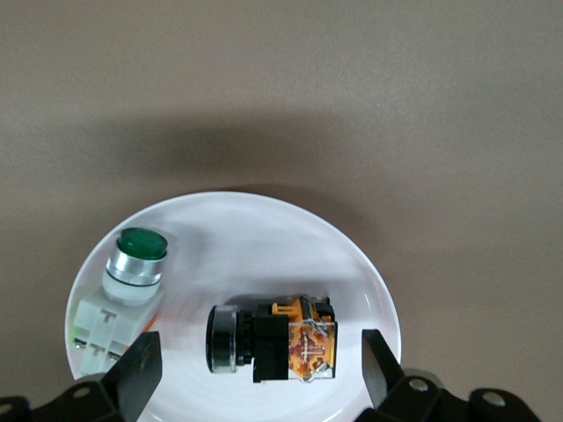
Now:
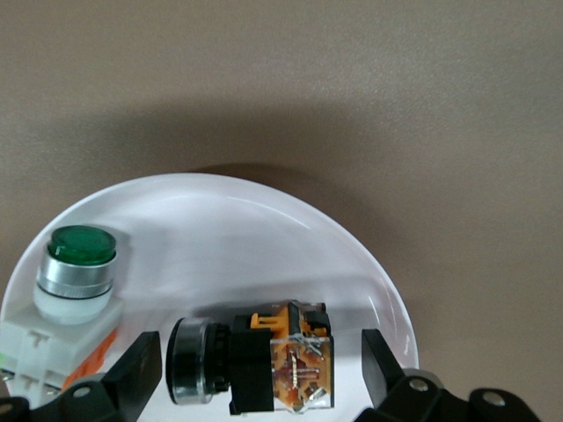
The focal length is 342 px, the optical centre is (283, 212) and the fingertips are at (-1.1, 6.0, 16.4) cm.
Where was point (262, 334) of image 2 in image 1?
[281, 319]
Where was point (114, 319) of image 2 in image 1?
[157, 305]
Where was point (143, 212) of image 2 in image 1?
[189, 219]
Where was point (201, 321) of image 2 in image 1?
[231, 308]
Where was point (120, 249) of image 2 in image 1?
[170, 248]
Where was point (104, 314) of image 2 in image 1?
[154, 299]
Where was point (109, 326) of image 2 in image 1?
[155, 310]
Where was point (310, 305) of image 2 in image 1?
[317, 298]
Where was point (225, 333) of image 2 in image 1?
[251, 318]
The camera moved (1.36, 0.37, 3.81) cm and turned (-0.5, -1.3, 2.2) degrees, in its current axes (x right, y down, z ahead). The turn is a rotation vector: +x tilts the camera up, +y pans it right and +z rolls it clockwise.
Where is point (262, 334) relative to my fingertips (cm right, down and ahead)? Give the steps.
Same point in image 1: (281, 319)
Lens distortion: small
Without the rotation = (281, 319) rotated by (0.5, 1.3, -2.2) degrees = (293, 316)
Disparity in x = 293 - 262 = 31 px
Pixels from centre = 293 - 283 = 10 px
Depth = (focal length * move right - pixels from centre * move ahead) / disparity = (342 * 1.36 - 10 * 3.81) / 31 = (465.12 - 38.1) / 31 = 427.02 / 31 = 13.8 cm
Right of the camera = (x - centre x) * depth / focal length = (262 - 283) * 13.8 / 342 = -0.8 cm
Down from the camera = (y - centre y) * depth / focal length = (334 - 212) * 13.8 / 342 = 4.9 cm
Offset = (right, down, depth) - fingertips = (-0.8, 4.9, 13.8) - (-1.1, 6.0, 16.4) = (0.3, -1.1, -2.6) cm
Would closing now pinch that exact spot? maybe
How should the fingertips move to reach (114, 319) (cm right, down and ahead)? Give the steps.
Same point in image 1: (157, 305)
Lens distortion: small
Without the rotation = (157, 305) rotated by (0.5, 1.3, -2.2) degrees = (170, 306)
Disparity in x = 170 - 114 = 56 px
Pixels from centre = 170 - 283 = -113 px
Depth = (focal length * move right - pixels from centre * move ahead) / disparity = (342 * 1.36 - (-113) * 3.81) / 56 = (465.12 - (-430.53)) / 56 = 895.65 / 56 = 16.0 cm
Right of the camera = (x - centre x) * depth / focal length = (114 - 283) * 16.0 / 342 = -7.9 cm
Down from the camera = (y - centre y) * depth / focal length = (319 - 212) * 16.0 / 342 = 5.0 cm
Offset = (right, down, depth) - fingertips = (-7.9, 5.0, 16.0) - (-1.1, 6.0, 16.4) = (-6.8, -1.0, -0.4) cm
Would closing now pinch that exact spot? no
